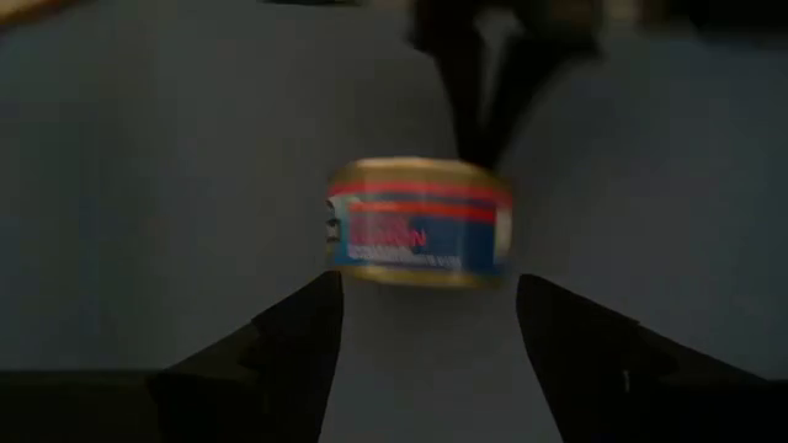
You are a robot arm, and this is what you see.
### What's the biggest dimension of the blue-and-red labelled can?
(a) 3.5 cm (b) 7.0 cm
(b) 7.0 cm

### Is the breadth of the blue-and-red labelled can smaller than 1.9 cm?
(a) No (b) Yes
(a) No

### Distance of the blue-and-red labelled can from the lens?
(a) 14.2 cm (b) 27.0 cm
(a) 14.2 cm

